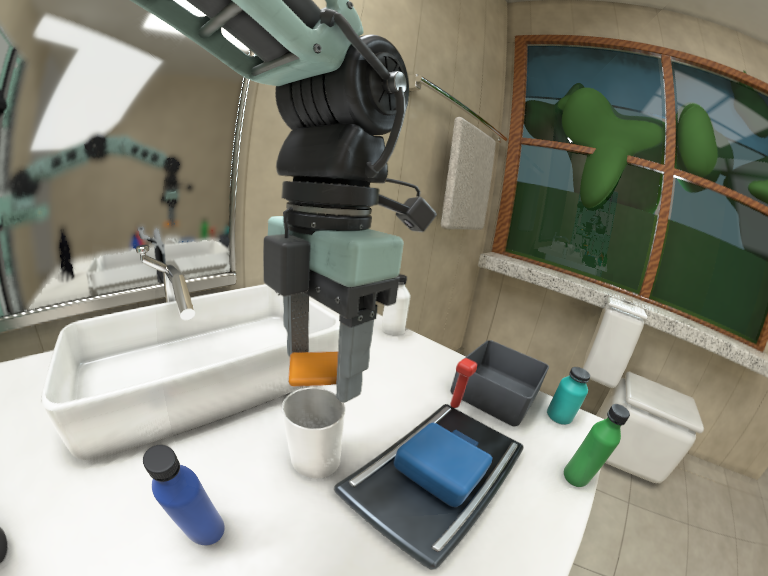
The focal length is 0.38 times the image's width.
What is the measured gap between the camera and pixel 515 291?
5.689ft

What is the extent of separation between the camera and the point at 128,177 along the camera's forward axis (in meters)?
0.406

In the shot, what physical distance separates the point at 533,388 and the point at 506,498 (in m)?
0.255

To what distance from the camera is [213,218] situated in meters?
0.589

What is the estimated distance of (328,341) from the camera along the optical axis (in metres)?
0.434

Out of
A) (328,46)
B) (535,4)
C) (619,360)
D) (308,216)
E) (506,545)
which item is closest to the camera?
(328,46)

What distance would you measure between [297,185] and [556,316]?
180.0cm

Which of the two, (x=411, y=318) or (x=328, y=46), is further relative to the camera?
(x=411, y=318)

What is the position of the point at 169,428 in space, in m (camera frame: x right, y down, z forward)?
(-0.268, 0.175, 0.264)

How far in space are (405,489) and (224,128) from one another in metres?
0.749

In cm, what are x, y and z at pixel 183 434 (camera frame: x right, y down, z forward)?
(-25.7, 18.8, 27.8)

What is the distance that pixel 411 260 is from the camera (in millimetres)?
1275

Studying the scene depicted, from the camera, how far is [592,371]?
1142 millimetres

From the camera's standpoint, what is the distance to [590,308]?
1.408 metres

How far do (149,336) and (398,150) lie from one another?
975 mm

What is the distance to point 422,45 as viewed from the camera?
89.2cm

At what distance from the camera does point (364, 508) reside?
0.756 ft

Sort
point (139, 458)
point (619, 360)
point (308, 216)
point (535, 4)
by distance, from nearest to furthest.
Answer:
point (308, 216) < point (139, 458) < point (619, 360) < point (535, 4)

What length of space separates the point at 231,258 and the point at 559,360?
6.013 feet

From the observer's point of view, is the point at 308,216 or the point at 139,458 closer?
the point at 308,216

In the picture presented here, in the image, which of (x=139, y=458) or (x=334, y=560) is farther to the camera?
(x=139, y=458)

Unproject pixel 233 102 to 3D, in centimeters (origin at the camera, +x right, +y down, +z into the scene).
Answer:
(-34.9, -43.0, 51.7)

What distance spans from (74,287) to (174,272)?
348 mm
